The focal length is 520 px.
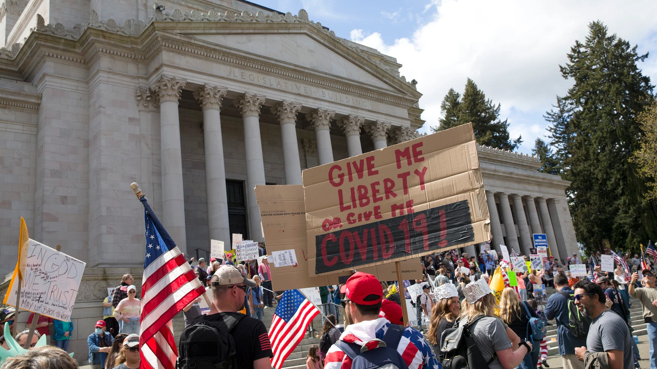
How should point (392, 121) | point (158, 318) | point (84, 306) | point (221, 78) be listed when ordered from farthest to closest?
1. point (392, 121)
2. point (221, 78)
3. point (84, 306)
4. point (158, 318)

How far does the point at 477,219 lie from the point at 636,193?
48.0m

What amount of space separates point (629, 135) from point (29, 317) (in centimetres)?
4962

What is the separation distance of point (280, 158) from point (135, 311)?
22.6m

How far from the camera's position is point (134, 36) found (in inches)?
951

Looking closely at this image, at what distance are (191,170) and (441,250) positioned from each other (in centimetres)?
2433

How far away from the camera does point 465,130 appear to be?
20.4 ft

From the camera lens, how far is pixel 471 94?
2709 inches

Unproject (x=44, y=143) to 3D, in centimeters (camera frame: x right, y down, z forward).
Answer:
(-1252, -180, 2279)

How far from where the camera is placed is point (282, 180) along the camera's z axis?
105 ft

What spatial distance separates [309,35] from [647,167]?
92.7 feet

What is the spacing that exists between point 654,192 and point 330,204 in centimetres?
4442

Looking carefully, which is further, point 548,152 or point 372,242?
point 548,152

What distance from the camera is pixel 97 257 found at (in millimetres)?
21588

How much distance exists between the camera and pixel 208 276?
15.2m

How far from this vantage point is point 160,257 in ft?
16.5

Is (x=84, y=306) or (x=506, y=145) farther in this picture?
(x=506, y=145)

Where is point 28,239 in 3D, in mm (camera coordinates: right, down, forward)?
(-3536, 652, 6086)

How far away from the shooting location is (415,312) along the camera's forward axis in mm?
16876

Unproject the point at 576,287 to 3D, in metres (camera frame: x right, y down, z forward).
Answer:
(2.89, 1.21, 6.04)

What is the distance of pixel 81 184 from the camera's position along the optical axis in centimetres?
2318

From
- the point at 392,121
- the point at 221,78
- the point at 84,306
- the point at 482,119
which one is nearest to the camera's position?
the point at 84,306

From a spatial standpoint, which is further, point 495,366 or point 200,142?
point 200,142
